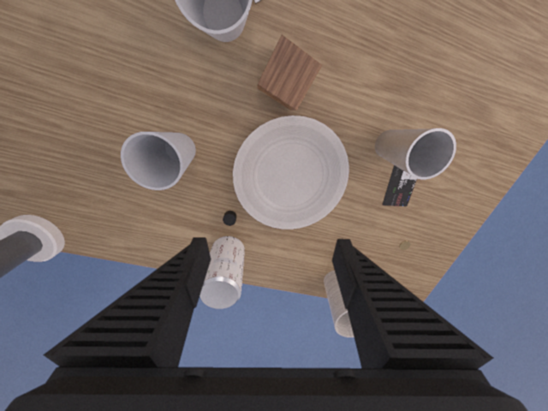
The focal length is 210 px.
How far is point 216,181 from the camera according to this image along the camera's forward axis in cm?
38.4

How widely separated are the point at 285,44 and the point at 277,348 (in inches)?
84.33

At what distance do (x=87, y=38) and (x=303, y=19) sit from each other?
0.968 ft

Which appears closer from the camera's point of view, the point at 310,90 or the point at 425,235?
the point at 310,90

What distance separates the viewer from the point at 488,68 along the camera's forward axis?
34.1cm

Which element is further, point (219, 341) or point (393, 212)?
point (219, 341)

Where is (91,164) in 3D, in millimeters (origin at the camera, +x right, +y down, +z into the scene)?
(-304, -68, 357)

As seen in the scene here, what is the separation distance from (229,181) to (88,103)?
0.769 ft

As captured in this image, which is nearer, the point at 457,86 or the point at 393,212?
the point at 457,86

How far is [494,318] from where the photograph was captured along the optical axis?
190.0cm

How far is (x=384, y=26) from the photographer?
0.310 m

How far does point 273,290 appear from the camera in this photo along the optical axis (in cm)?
157.9

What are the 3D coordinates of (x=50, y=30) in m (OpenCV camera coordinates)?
(-0.295, -0.232, 0.285)

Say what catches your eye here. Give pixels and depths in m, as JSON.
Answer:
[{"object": "block", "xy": [288, 74], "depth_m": 0.272}, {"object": "cap", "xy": [229, 217], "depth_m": 0.397}, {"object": "card", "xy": [399, 188], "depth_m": 0.415}, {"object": "plate", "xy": [290, 172], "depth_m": 0.383}, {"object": "cup", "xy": [157, 157], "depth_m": 0.326}, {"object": "can", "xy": [223, 273], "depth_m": 0.331}]

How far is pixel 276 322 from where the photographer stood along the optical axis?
5.638 ft

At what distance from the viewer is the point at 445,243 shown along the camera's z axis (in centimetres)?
48.0

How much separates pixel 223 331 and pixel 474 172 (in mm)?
1865

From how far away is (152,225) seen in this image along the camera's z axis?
410mm
